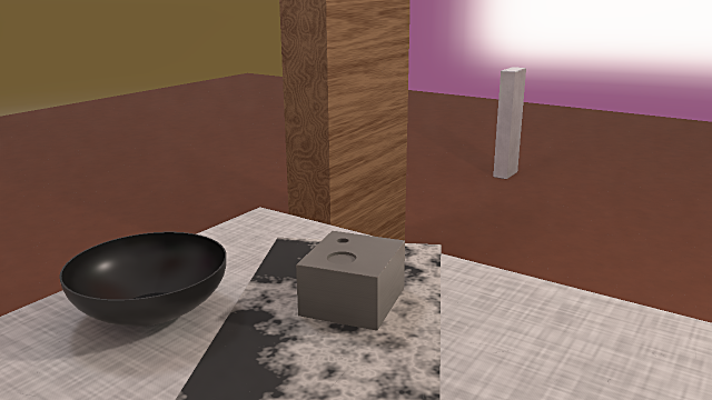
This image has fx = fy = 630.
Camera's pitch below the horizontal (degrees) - 20 degrees
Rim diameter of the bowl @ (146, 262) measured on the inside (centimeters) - 16.0 cm
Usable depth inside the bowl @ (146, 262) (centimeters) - 5.4 cm
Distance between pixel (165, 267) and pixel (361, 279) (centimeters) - 24.7 cm
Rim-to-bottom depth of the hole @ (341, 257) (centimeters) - 0.3 cm
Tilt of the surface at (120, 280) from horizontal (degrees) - 37 degrees
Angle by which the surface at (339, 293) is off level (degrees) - 90 degrees
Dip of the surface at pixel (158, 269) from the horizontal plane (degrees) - 39 degrees
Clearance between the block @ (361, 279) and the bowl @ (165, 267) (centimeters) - 7.5 cm
